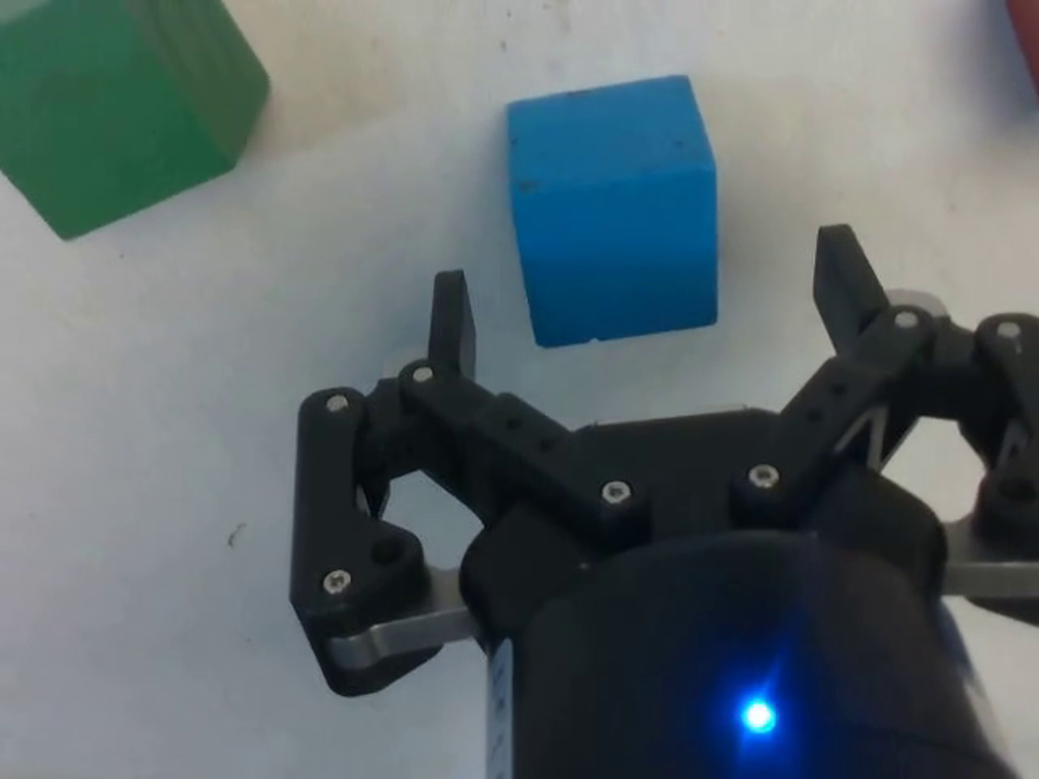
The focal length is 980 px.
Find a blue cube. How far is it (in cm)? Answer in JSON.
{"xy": [616, 210], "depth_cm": 23.8}
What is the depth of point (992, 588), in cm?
14.6
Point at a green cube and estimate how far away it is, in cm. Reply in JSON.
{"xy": [119, 101], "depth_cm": 21.7}
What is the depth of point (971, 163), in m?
0.288
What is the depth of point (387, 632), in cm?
14.6
